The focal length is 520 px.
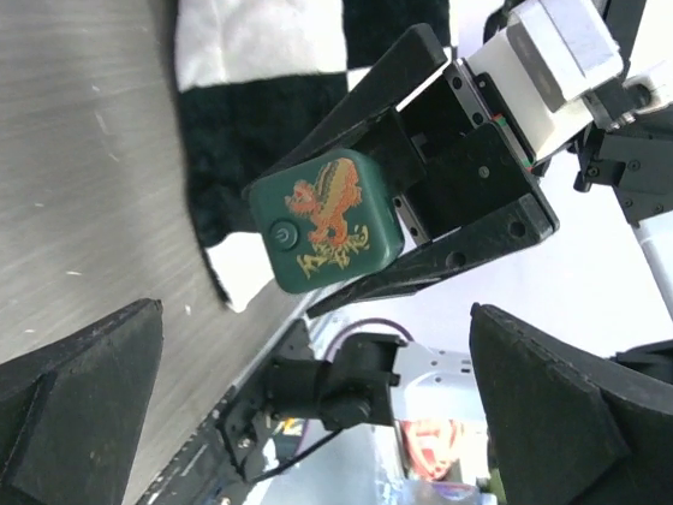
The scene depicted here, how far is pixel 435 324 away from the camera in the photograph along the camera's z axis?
84.2 cm

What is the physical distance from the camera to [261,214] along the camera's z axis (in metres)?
0.238

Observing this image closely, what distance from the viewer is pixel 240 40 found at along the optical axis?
1.441 feet

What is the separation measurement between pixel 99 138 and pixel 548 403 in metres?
0.366

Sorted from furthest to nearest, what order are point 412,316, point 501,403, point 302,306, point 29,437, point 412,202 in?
point 412,316 > point 302,306 > point 412,202 > point 501,403 > point 29,437

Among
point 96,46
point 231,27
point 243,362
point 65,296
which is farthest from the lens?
point 243,362

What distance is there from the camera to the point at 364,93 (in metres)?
0.254

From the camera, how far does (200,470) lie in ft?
1.481

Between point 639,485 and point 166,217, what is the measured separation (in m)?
0.415

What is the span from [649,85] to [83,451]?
0.731 ft

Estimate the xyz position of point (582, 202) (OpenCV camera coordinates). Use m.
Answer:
(0.330, -0.067, 0.703)

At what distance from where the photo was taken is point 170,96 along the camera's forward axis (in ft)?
1.482

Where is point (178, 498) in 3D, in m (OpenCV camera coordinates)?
(-0.130, 0.202, 0.423)

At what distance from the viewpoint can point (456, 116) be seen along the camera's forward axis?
26.8 cm

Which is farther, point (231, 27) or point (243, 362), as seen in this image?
point (243, 362)

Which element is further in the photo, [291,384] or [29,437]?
[291,384]

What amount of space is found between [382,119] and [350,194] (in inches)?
2.66

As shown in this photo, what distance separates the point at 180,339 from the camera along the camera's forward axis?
0.443m

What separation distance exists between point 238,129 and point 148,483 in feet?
0.990

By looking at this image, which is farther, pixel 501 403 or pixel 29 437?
pixel 501 403

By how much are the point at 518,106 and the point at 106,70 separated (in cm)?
30.4

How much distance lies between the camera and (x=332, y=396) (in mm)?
508

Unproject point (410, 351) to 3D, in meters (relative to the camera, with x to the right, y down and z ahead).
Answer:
(0.072, 0.097, 0.514)
